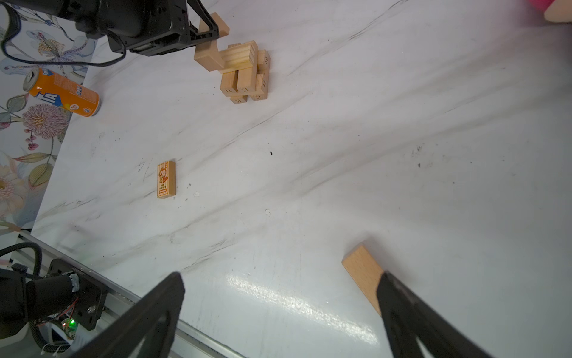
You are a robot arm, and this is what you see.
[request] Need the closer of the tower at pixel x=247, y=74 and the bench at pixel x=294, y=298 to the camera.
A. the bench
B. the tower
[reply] A
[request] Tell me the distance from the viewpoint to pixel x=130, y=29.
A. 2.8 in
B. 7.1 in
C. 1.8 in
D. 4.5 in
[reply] B
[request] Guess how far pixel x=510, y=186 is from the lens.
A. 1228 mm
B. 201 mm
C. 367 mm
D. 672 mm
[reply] B
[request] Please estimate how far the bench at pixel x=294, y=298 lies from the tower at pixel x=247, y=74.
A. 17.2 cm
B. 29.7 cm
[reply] B
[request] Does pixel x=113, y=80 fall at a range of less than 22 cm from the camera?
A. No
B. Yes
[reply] A
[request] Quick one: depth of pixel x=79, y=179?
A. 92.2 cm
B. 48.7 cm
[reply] B
